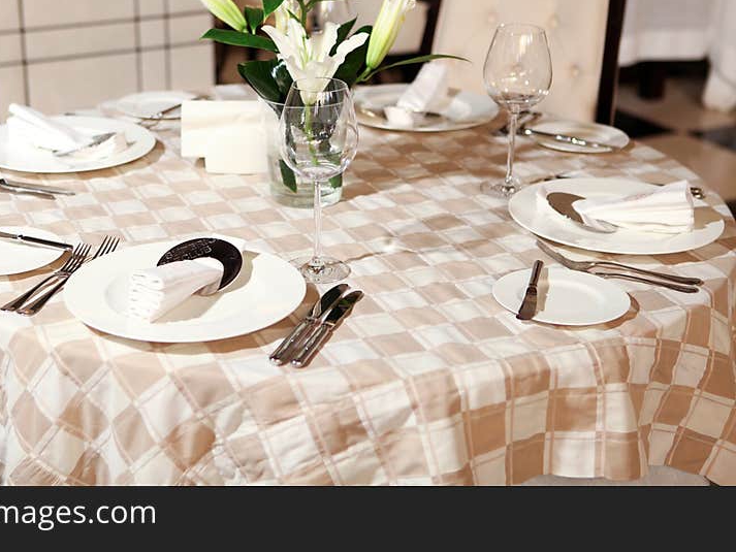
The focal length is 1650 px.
From the lens, the silver knife at (2, 183) is about 2.5 m away.
The camera is separated from the white dinner plate at (196, 313) by 2.0 m.
As the crow flies, the spot at pixel (668, 315) to the silver knife at (2, 183) is 1.0 m.
The white dinner plate at (196, 313) and the spot at pixel (694, 332) sit about 0.6 m from each other.
